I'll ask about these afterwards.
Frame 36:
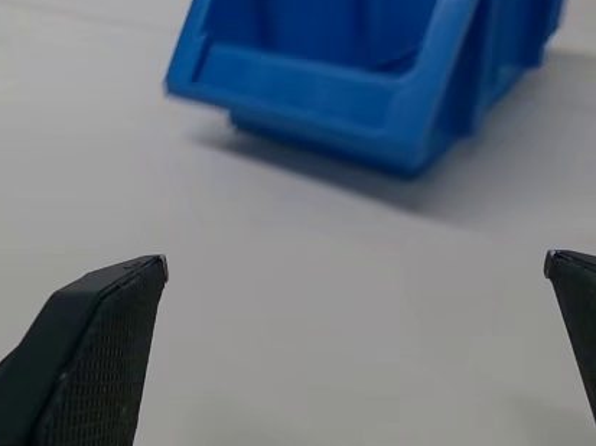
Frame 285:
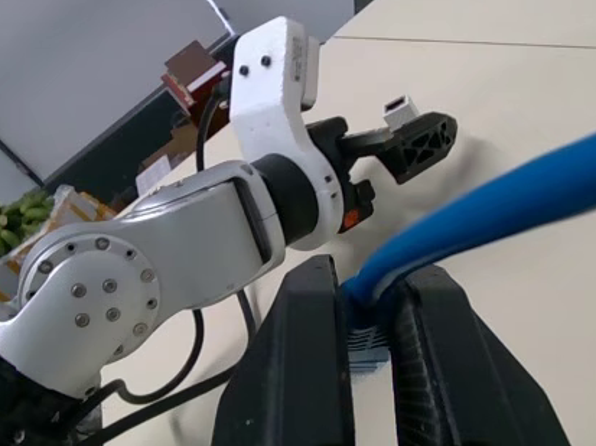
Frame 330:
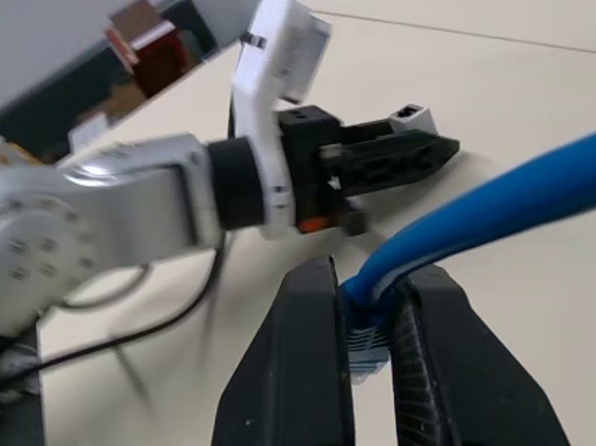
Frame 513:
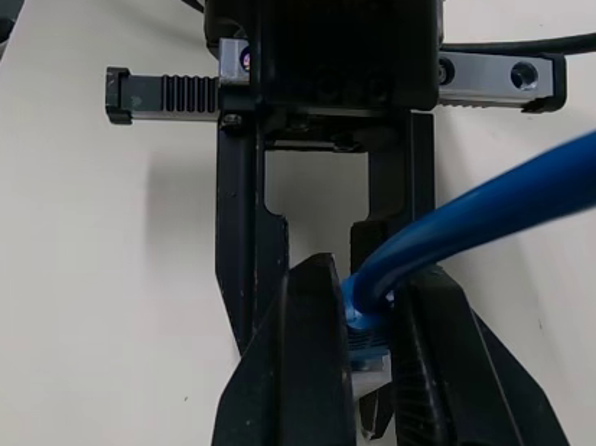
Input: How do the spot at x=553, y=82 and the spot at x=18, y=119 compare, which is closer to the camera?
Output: spot at x=553, y=82
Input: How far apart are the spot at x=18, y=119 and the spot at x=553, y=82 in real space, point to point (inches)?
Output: 6.2
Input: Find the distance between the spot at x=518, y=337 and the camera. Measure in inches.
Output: 6.5
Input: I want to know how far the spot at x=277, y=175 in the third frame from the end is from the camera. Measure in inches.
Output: 10.7
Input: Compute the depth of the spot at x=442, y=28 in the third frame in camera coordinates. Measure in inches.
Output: 17.4
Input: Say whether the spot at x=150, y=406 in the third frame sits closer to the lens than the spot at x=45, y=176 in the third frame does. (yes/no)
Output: no
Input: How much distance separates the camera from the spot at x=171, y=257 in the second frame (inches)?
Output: 9.5
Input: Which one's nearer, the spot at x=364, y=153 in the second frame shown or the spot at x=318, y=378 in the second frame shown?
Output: spot at x=318, y=378 in the second frame shown
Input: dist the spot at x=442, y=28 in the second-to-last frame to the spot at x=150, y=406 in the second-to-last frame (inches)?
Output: 13.6
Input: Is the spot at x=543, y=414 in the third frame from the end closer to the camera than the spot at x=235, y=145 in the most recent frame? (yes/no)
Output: yes
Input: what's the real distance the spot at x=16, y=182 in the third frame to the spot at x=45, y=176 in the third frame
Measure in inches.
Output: 0.5
